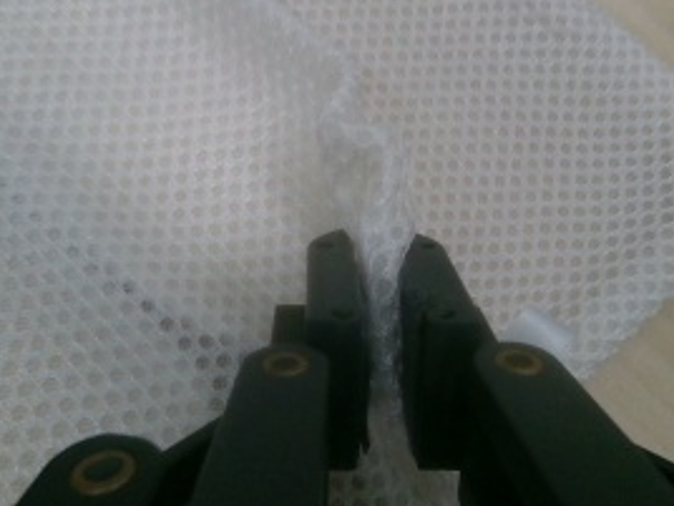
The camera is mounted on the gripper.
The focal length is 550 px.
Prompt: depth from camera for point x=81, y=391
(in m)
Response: 0.095 m

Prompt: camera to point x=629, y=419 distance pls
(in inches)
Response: 5.3 in

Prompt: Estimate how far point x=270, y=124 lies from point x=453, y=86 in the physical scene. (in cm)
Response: 5.3 cm

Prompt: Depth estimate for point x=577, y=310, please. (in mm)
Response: 122 mm

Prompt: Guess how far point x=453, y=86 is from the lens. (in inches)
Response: 5.6 in

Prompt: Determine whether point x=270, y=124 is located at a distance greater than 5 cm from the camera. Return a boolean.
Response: true

